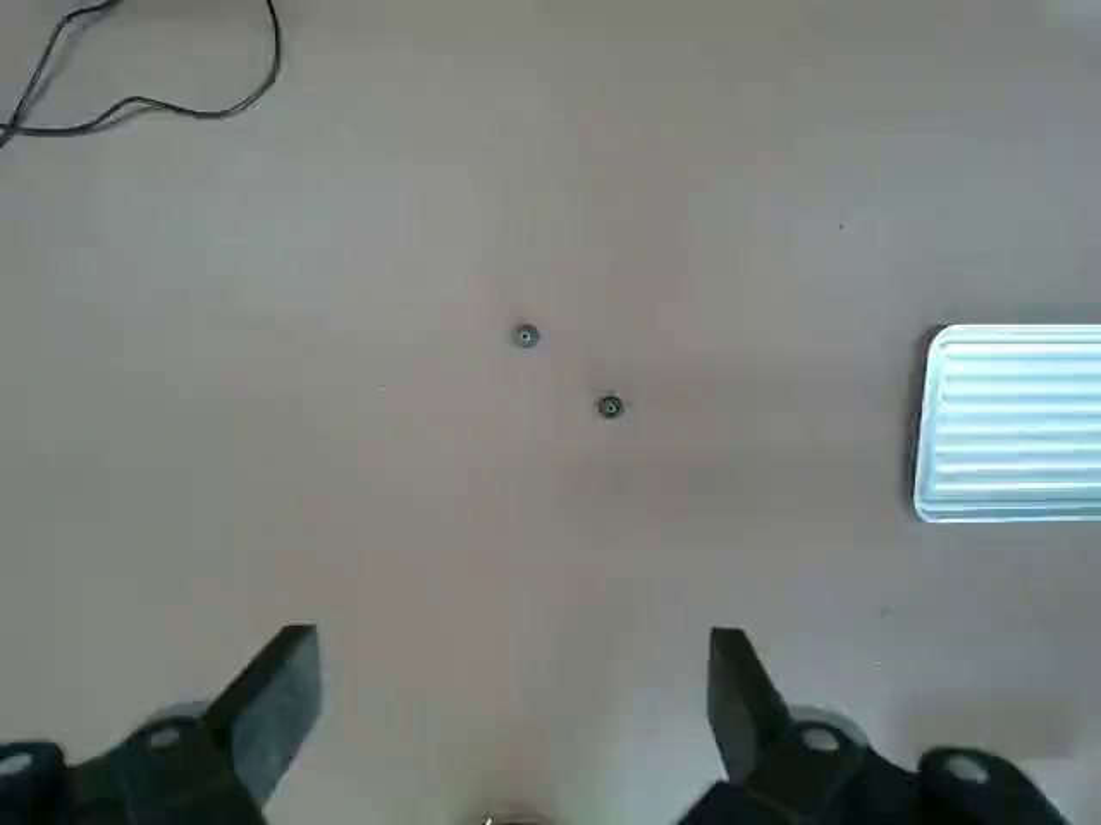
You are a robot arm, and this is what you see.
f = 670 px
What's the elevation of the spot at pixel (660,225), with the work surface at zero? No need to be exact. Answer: Roughly 0 millimetres.
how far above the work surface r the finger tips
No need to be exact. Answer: Roughly 483 millimetres.
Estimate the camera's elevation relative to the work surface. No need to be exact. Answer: Roughly 628 millimetres.
